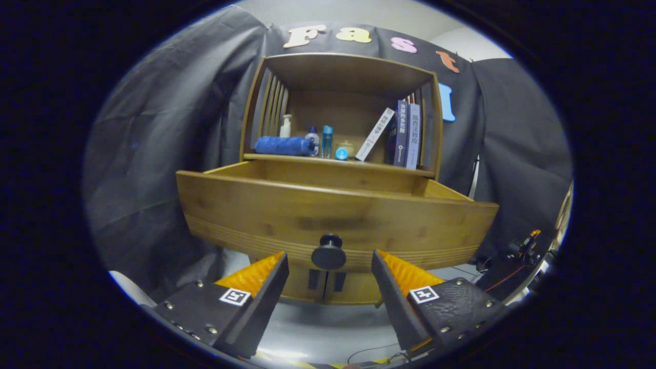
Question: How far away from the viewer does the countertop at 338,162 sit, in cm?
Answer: Its depth is about 41.1 centimetres.

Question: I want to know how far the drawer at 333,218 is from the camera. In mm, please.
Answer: 163 millimetres, roughly.

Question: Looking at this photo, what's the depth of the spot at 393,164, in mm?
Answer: The camera is 532 millimetres from the spot at 393,164.

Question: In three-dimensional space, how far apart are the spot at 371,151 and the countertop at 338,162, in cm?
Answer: ~36.2 centimetres

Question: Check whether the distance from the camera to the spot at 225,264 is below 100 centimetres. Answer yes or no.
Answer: Yes

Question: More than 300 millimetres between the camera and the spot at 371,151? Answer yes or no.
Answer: Yes

